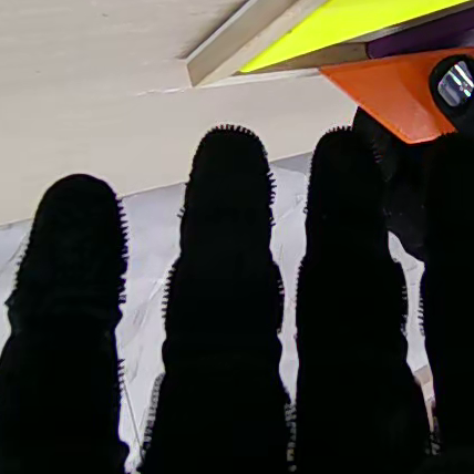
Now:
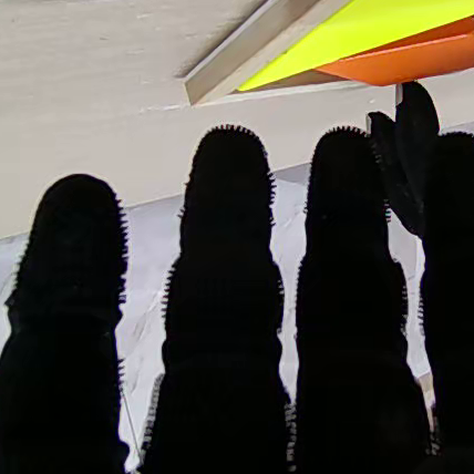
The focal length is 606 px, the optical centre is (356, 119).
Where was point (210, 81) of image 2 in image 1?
[212, 62]
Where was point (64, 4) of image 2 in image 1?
out of view
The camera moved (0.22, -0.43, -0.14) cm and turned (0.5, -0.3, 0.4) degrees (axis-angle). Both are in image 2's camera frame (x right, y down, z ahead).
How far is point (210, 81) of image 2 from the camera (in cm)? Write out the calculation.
Match in image 1: (212, 62)
Lens distortion: small
With the camera's turn undone = (212, 62) rotated by (-0.5, 0.3, -0.4) degrees = (215, 68)
Disparity in y = 68 - 81 = -13 px
Pixels from centre = 68 - 119 = -51 px
Depth = (focal length × move down - pixels from centre × move ahead) / disparity = (606 × (-0.43) - (-51) × (-0.14)) / (-13) = (-260.58 - 7.14) / (-13) = -267.72 / (-13) = 20.6 cm
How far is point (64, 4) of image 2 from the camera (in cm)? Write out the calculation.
Match in image 1: out of view, so can't triangulate
Depth ≈ 14.8 cm
